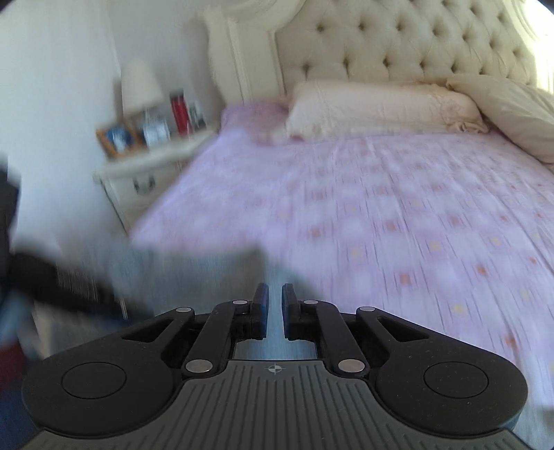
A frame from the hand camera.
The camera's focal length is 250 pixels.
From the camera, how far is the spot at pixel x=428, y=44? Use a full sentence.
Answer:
The spot at pixel x=428, y=44 lies at roughly 70.2 cm from the camera.
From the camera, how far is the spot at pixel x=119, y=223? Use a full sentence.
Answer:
The spot at pixel x=119, y=223 lies at roughly 102.7 cm from the camera.
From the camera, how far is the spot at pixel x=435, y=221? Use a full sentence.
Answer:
The spot at pixel x=435, y=221 lies at roughly 28.3 cm from the camera.
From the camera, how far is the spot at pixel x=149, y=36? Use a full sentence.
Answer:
The spot at pixel x=149, y=36 lies at roughly 86.9 cm from the camera.
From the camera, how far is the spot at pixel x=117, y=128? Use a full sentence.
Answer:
The spot at pixel x=117, y=128 lies at roughly 89.9 cm from the camera.
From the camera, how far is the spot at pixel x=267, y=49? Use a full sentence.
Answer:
The spot at pixel x=267, y=49 lies at roughly 86.9 cm from the camera.
